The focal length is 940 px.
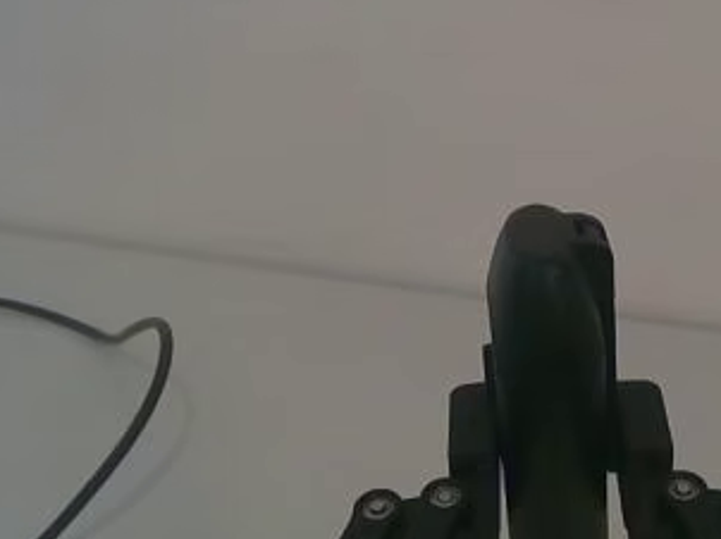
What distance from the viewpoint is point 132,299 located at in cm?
55.5

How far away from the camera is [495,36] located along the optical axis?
488 millimetres

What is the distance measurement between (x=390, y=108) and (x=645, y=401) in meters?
0.395

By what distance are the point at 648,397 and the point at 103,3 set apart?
0.493 m

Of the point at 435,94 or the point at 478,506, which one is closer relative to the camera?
the point at 478,506

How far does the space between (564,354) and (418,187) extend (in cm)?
40.5

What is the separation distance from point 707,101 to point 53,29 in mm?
390

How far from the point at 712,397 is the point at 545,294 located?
0.996 feet

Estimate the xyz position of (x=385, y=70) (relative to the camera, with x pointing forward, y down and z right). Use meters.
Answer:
(0.524, -0.111, 0.014)

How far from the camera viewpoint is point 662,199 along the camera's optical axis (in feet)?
1.613

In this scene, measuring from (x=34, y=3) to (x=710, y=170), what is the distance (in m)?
0.408

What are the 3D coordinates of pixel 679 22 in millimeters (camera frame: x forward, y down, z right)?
(445, -123, 157)

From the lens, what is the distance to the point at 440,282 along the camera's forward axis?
56.8 cm

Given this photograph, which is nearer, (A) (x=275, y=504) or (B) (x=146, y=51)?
(A) (x=275, y=504)

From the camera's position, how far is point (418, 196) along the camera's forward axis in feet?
1.819

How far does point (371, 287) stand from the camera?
55.0 centimetres

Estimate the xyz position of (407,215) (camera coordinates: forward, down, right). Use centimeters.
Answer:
(56.3, -3.2, 2.9)

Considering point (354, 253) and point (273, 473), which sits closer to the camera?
point (273, 473)

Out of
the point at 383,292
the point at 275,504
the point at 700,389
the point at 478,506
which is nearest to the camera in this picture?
the point at 478,506

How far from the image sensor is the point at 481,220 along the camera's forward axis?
21.44 inches

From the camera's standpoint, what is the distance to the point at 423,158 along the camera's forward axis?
541 mm

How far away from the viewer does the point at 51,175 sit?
2.154ft

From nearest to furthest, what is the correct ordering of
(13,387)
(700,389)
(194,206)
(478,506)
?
1. (478,506)
2. (700,389)
3. (13,387)
4. (194,206)
